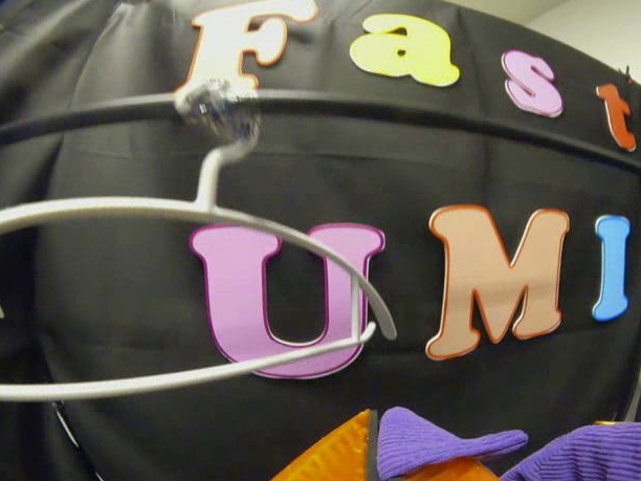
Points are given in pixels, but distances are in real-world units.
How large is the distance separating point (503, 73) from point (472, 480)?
795 mm

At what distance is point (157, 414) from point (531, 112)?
3.303 ft

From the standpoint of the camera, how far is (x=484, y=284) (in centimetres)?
48.9

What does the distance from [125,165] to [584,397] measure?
106.7 cm

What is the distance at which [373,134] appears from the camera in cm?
51.8

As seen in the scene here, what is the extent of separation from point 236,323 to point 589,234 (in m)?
0.70

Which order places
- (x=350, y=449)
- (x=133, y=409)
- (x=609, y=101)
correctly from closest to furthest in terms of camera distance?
(x=350, y=449)
(x=133, y=409)
(x=609, y=101)

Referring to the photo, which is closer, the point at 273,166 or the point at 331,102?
the point at 331,102

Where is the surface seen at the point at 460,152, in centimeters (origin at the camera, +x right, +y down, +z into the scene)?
(23.5, -17.6, 52.2)

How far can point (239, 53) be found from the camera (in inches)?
20.78

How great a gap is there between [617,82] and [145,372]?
1482 millimetres

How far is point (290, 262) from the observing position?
19.87 inches

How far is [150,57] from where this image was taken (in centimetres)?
52.8

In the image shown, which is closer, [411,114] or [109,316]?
[411,114]

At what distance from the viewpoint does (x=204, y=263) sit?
0.49m

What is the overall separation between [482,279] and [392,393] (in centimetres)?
26.4

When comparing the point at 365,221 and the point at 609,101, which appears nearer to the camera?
the point at 365,221

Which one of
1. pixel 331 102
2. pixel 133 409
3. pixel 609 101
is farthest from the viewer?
pixel 609 101

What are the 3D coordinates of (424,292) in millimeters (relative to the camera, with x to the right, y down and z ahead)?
(161, 93, 498)

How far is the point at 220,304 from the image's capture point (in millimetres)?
492

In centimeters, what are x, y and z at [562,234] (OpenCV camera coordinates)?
(45.0, -1.9, 50.9)

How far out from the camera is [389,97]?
21.08 inches

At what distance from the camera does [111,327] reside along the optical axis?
1.528 feet
